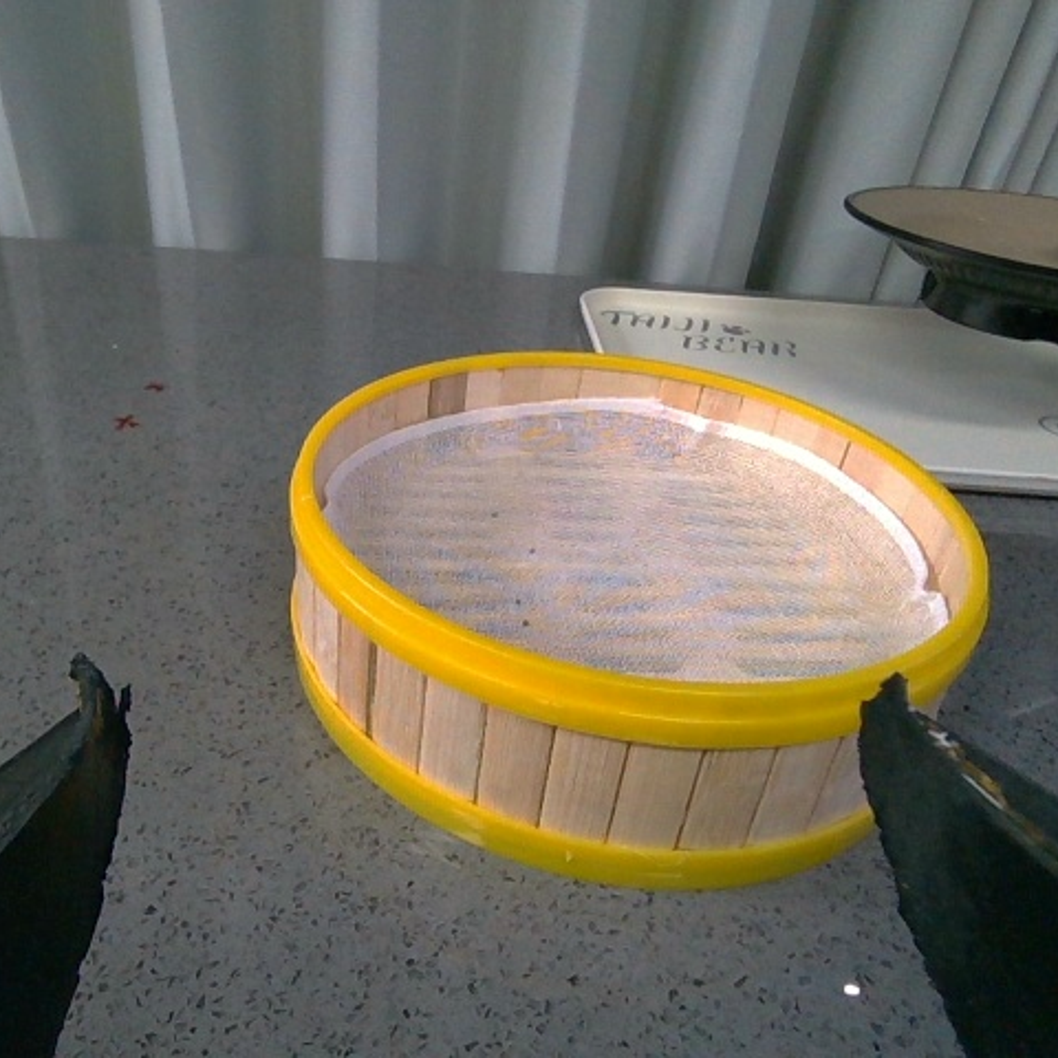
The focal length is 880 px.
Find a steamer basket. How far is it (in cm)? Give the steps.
Pixel: (576, 770)
Edges: (293, 537), (936, 698)
Apparent size = sqrt((936 - 293)^2 + (698 - 537)^2) = 663 px
Actual size: about 17.6 cm
Distance from the camera = focal length * actual size / apparent size = 880 * 17.6 / 663 = 23.4 cm
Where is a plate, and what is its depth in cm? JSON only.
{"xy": [1008, 276], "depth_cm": 38.9}
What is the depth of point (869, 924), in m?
0.23
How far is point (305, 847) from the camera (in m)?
0.24
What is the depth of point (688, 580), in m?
0.31
